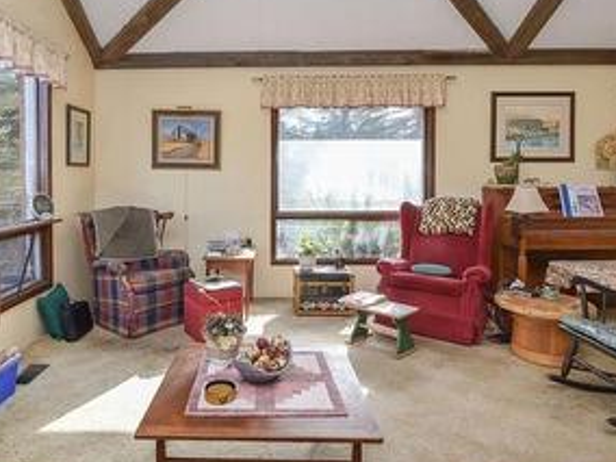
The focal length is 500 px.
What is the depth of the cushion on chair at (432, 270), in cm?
403.1
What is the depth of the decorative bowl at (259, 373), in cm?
211.3
